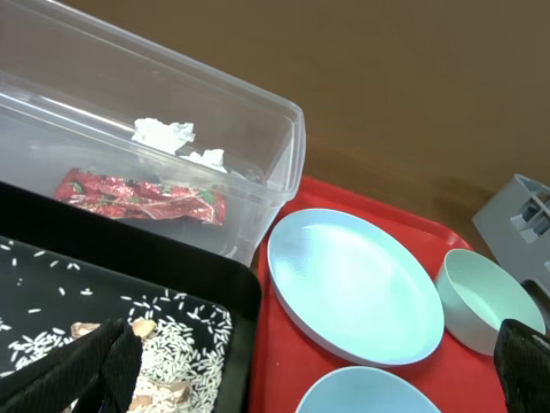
In order to align with the red tray at (x=453, y=376), should the arm translate left or right? Answer in JSON.
Answer: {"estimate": "right"}
How should I move, left or right, to get my gripper in line with the pale blue plate at (x=354, y=287)? Answer in JSON.
Answer: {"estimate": "right"}
How far ahead, along the approach direction, is the pale blue plate at (x=354, y=287) from the gripper fingers (m)? Answer in JSON.
Answer: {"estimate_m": 0.225}
The red tray at (x=453, y=376): how far in front of the fingers, along the direction the hand points (m)? Answer in JSON.
Answer: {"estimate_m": 0.161}
